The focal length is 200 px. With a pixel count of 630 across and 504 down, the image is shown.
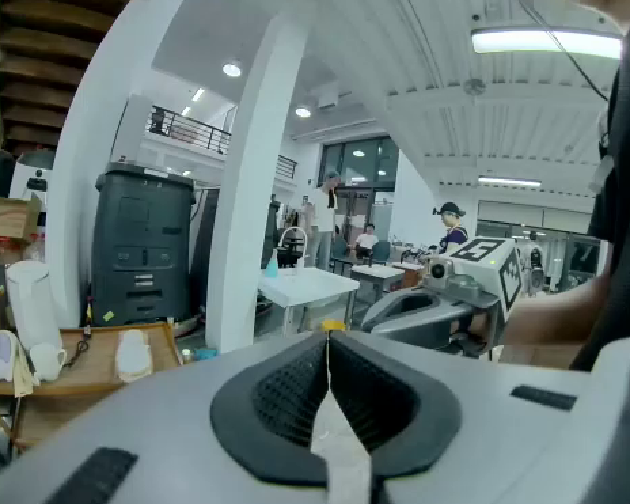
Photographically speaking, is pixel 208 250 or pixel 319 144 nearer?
pixel 208 250

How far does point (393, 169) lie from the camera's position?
19.415 ft

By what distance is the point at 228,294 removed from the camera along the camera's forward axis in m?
1.040

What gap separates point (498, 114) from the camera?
168.5 centimetres

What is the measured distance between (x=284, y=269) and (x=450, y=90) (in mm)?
2555

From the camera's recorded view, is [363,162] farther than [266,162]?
Yes

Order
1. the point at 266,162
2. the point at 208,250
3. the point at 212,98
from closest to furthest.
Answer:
1. the point at 266,162
2. the point at 208,250
3. the point at 212,98

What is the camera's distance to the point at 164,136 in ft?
14.158

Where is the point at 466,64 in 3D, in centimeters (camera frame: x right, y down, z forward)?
(142.9, -177.2, 118.7)

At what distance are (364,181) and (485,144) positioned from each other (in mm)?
4251

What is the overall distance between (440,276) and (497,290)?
2.61 inches

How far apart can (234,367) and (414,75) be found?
8.746ft

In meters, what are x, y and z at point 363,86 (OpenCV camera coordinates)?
(0.513, -1.819, 1.804)

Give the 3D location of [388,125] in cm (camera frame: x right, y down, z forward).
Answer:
(103.4, -177.9, 246.4)

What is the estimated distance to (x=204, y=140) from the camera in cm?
519.3

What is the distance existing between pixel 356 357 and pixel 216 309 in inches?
46.29

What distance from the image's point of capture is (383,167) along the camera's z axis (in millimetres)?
6104

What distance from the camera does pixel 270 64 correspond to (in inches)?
35.25

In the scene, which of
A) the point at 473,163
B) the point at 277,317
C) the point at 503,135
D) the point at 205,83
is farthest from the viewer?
the point at 205,83

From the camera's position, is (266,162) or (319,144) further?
(319,144)

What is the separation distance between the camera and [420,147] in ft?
10.441

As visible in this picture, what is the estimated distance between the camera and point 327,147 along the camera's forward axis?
24.117ft

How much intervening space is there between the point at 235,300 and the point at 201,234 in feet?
2.333
